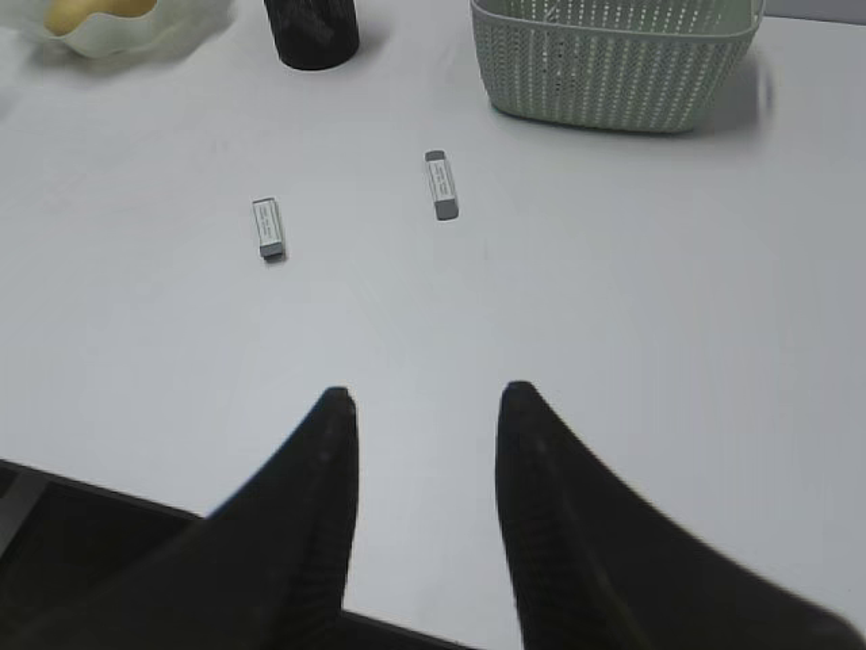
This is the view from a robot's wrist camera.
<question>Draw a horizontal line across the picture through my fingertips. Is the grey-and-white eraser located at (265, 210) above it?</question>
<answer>Yes.</answer>
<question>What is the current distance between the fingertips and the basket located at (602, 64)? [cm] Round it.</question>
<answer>Something like 39 cm.</answer>
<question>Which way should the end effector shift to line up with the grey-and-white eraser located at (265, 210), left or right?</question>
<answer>From what I can see, left.</answer>
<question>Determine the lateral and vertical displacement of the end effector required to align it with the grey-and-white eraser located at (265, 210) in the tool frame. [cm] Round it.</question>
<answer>Shift 10 cm left and 6 cm down.</answer>
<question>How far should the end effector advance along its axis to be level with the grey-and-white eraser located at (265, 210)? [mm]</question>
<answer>340 mm ahead.</answer>
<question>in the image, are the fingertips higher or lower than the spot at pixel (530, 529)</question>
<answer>The fingertips are higher in the image.</answer>
